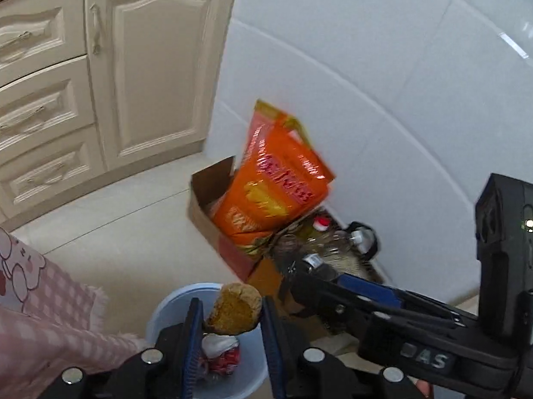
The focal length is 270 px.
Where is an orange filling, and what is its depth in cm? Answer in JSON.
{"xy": [234, 308], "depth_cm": 11.7}
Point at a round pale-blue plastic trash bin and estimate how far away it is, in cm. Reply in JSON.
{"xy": [163, 317], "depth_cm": 50.2}
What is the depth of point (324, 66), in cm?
46.0
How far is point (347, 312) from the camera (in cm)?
11.1
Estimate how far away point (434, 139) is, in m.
0.347
